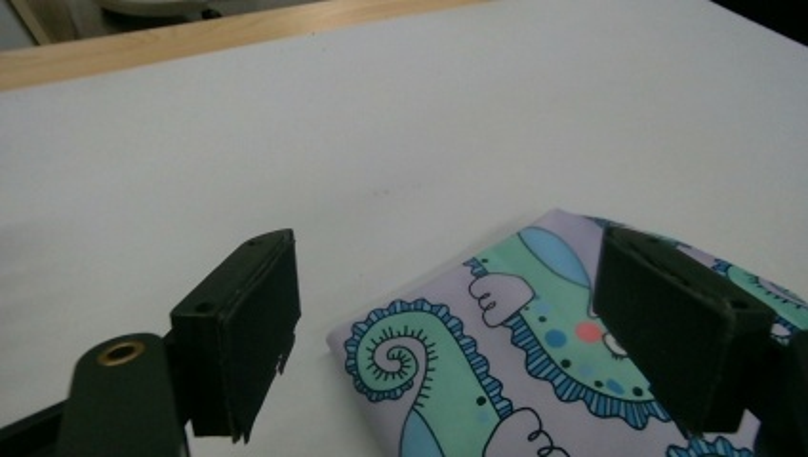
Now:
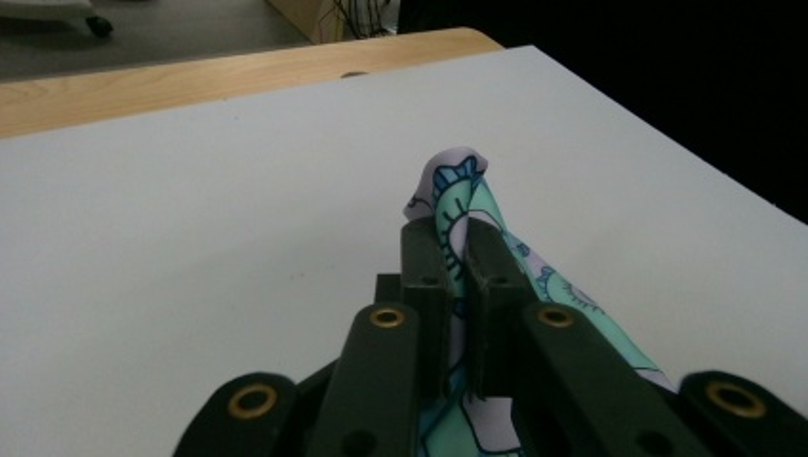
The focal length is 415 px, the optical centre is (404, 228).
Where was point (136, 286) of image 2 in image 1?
[226, 196]
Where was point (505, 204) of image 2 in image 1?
[619, 132]
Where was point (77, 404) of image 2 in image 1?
[171, 295]
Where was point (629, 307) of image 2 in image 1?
[788, 248]
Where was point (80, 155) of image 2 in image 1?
[183, 83]
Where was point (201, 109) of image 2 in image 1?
[291, 43]
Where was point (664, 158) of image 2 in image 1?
out of view
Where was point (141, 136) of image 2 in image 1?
[236, 67]
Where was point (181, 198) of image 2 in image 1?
[271, 121]
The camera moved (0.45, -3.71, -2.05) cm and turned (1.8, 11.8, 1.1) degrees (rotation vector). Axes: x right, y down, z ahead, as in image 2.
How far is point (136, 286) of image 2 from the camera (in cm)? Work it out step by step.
Match in image 1: (226, 196)
Lens distortion: small
Without the rotation = (226, 196) rotated by (-1.8, -11.8, -1.1) degrees = (113, 211)
Parallax in y = 211 - 286 = -75 px
Pixels from centre = 211 - 228 = -17 px
Depth = (focal length × move down - pixels from centre × move ahead) / parallax = (415 × (-3.71) - (-17) × (-2.05)) / (-75) = (-1539.65 - 34.85) / (-75) = -1574.5 / (-75) = 21.0 cm
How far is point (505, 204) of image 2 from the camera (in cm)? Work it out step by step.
Match in image 1: (619, 132)
Lens distortion: small
Without the rotation = (619, 132) rotated by (-1.8, -11.8, -1.1) degrees = (517, 150)
Parallax in y = 150 - 204 = -54 px
Pixels from centre = 150 - 228 = -78 px
Depth = (focal length × move down - pixels from centre × move ahead) / parallax = (415 × (-3.71) - (-78) × (-2.05)) / (-54) = (-1539.65 - 159.9) / (-54) = -1699.55 / (-54) = 31.5 cm
